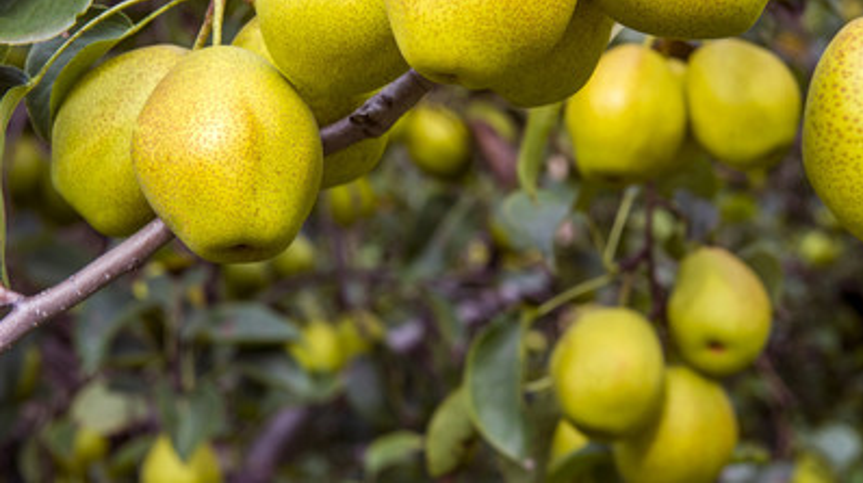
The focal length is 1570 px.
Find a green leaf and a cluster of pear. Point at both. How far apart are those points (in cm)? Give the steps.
Green leaf: pixel (499, 386), depth ≈ 78.4 cm
Cluster of pear: pixel (681, 105), depth ≈ 74.3 cm
Difference across the image ≈ 16.6 cm
Depth difference = 78.4 - 74.3 = 4.1 cm
Distance = √(difference across the image² + depth difference²) = √(16.6² + 4.1²) = 17.1 cm
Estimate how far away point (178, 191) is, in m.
0.527
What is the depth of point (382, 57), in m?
0.535
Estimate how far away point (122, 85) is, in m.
0.570
